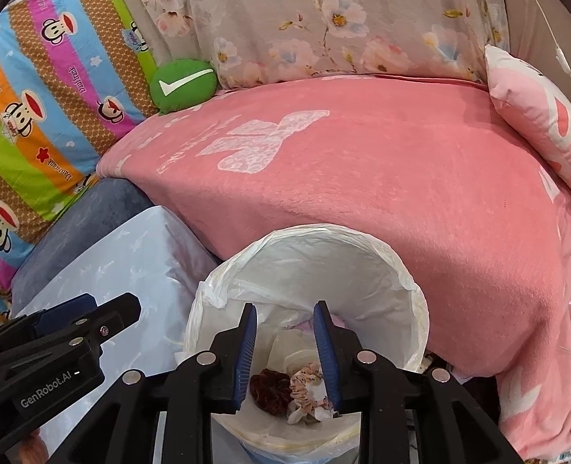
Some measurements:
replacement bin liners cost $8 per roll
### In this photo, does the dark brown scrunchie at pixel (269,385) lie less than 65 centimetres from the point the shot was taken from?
Yes.

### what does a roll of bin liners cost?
A roll of bin liners costs $8.

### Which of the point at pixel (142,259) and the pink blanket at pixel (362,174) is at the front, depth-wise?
pink blanket

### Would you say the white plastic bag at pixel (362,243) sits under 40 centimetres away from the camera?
Yes.

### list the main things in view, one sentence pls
A black gripper, a white-lined bin with small soft items inside, pink floral bedding, a colourful cartoon-print fabric and a green object.

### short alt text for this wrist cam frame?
Gripper over a white bag-lined bin

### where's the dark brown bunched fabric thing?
inside the white-lined bin

